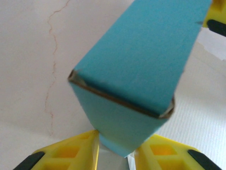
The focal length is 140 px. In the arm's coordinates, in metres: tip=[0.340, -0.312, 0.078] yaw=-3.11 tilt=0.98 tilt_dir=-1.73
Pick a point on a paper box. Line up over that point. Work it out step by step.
Paper box: pixel (141, 60)
Going straight down, the gripper lands at: (115, 136)
Error right in the picture ≈ -0.011 m, after correcting for the viewing angle (in raw pixels, the point is right of the landing spot)
Error up in the picture ≈ 0.010 m
Picture right, in the arm's axes = (cos(yaw), sin(yaw)) = (cos(-3.11), sin(-3.11)) = (-1.000, -0.032)
Picture up, in the arm's axes = (-sin(yaw), cos(yaw)) = (0.032, -1.000)
Move = error right × picture right + error up × picture up = -0.011 × (-1.000, -0.032) + 0.010 × (0.032, -1.000) = (0.011, -0.010) m
New position = tip + move = (0.340, -0.312) + (0.011, -0.010) = (0.351, -0.322) m
Distance to move = √(0.011² + (-0.010)²) = 0.015 m
Lined up already (within 0.02 m)? 0.015 < 0.02, so yes
